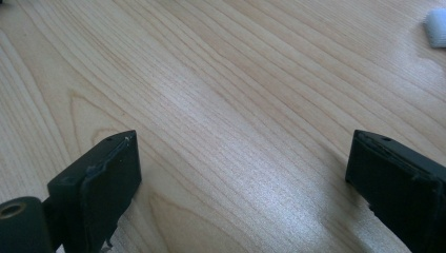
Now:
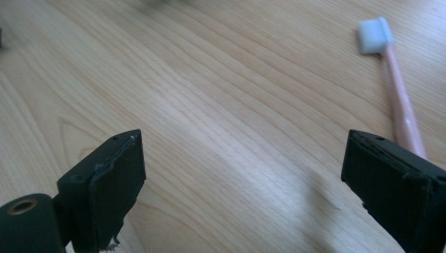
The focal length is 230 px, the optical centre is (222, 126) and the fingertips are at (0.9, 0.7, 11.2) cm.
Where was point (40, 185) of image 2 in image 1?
[41, 169]
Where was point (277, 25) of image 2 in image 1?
[329, 8]
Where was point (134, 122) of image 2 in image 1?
[161, 102]
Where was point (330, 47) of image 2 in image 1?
[394, 38]
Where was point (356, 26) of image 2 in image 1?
[423, 17]
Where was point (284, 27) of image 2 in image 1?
[338, 11]
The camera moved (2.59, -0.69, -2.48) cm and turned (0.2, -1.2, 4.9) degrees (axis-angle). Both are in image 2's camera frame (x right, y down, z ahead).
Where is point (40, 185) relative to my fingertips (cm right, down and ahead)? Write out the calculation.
Same point in image 1: (41, 169)
Lens distortion: small
With the camera's turn undone = (41, 169) rotated by (-0.2, 1.2, -4.9) degrees = (53, 184)
Disparity in x = 53 − 40 = 13 px
Pixels from centre = 53 − 222 = -169 px
Depth = (focal length × move right − pixels from centre × move ahead) ÷ disparity = (230 × 2.59 − (-169) × (-2.48)) ÷ 13 = (595.7 − 419.12) ÷ 13 = 176.58 ÷ 13 = 13.6 cm
Right of the camera = (x − centre x) × depth ÷ focal length = (40 − 222) × 13.6 ÷ 230 = -10.8 cm
Down from the camera = (y − centre y) × depth ÷ focal length = (185 − 126) × 13.6 ÷ 230 = 3.5 cm
Offset = (right, down, depth) − fingertips = (-10.8, 3.5, 13.6) − (0.9, 0.7, 11.2) = (-11.7, 2.8, 2.4) cm
Between the fingers? no
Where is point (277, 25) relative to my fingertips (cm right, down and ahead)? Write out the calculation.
Same point in image 1: (329, 8)
Lens distortion: small
With the camera's turn undone = (329, 8) rotated by (-0.2, 1.2, -4.9) degrees = (324, -1)
Disparity in x = 324 − 277 = 47 px
Pixels from centre = 324 − 222 = 102 px
Depth = (focal length × move right − pixels from centre × move ahead) ÷ disparity = (230 × 2.59 − 102 × (-2.48)) ÷ 47 = (595.7 − (-252.96)) ÷ 47 = 848.66 ÷ 47 = 18.1 cm
Right of the camera = (x − centre x) × depth ÷ focal length = (277 − 222) × 18.1 ÷ 230 = 4.3 cm
Down from the camera = (y − centre y) × depth ÷ focal length = (25 − 126) × 18.1 ÷ 230 = -7.9 cm
Offset = (right, down, depth) − fingertips = (4.3, -7.9, 18.1) − (0.9, 0.7, 11.2) = (3.4, -8.6, 6.9) cm
Between the fingers? no
